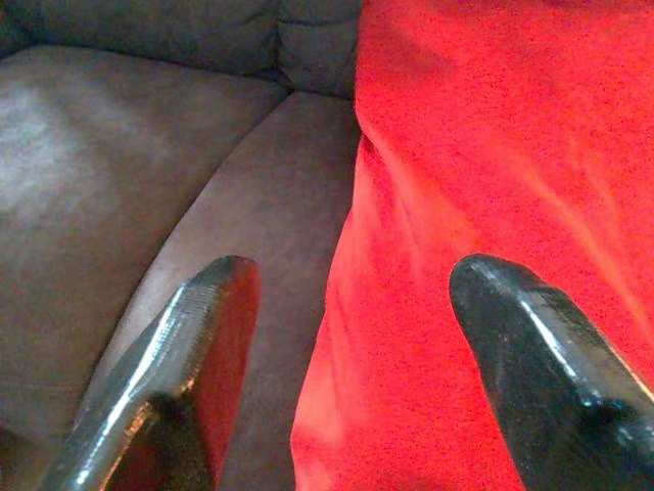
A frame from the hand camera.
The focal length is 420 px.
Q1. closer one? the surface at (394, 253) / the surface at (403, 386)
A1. the surface at (403, 386)

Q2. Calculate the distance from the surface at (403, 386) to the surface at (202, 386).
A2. 208 mm

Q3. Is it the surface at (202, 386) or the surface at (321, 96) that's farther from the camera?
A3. the surface at (321, 96)

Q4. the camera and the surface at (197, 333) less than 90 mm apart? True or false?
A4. true

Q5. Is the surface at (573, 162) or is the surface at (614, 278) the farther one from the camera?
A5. the surface at (573, 162)

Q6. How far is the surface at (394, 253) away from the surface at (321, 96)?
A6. 378 mm

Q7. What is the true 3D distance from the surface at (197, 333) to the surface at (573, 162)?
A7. 322 mm

